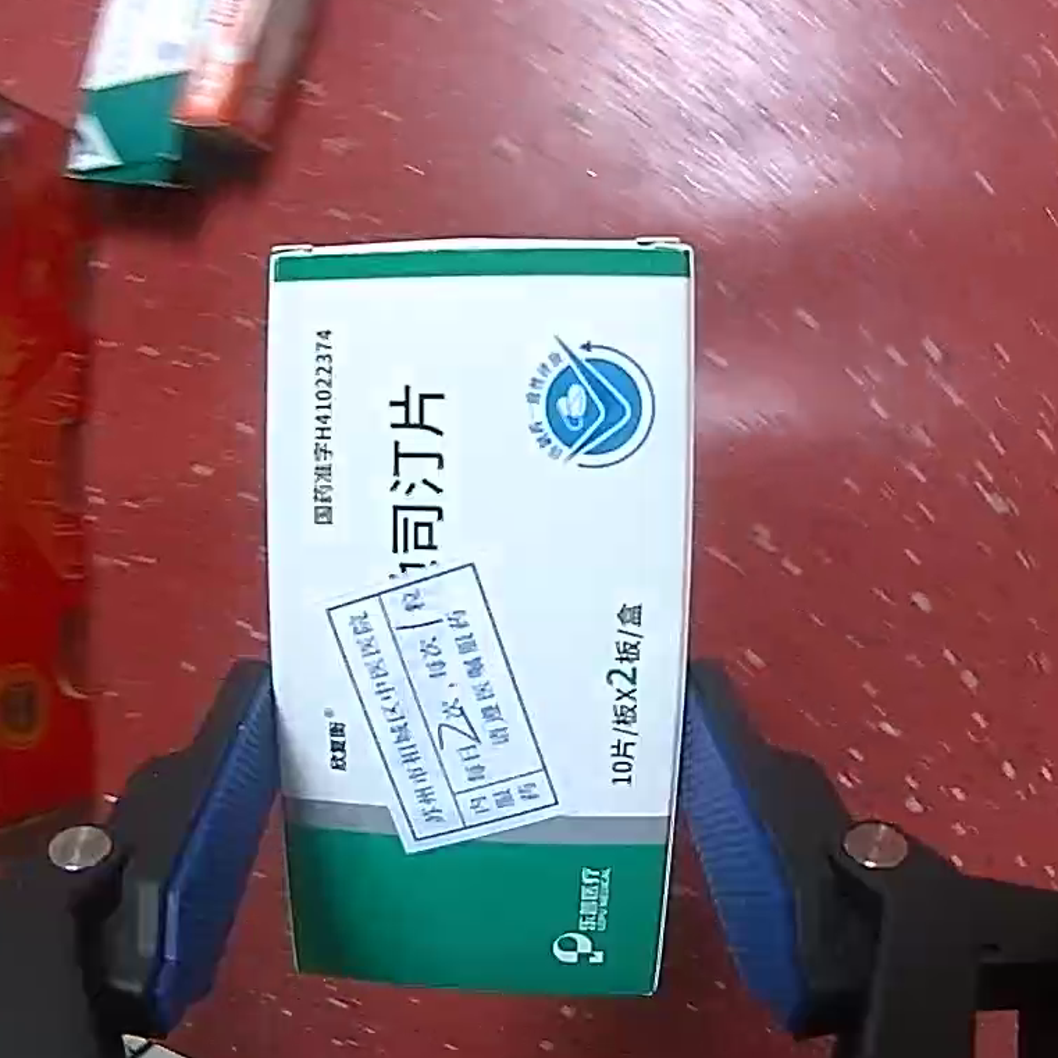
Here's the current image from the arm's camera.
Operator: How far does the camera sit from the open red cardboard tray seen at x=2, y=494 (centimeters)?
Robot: about 30.0 centimeters
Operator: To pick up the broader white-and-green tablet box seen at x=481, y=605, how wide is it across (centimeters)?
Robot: about 5.7 centimeters
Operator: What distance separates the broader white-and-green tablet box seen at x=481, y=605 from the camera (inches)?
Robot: about 4.4 inches
